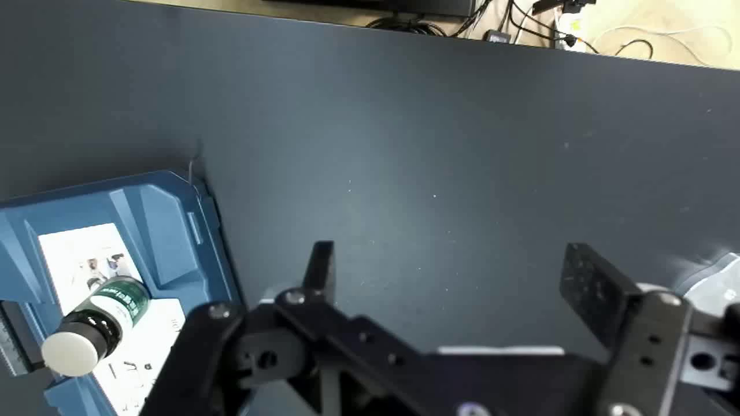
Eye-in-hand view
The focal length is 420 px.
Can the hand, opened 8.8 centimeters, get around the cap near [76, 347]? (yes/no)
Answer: Yes
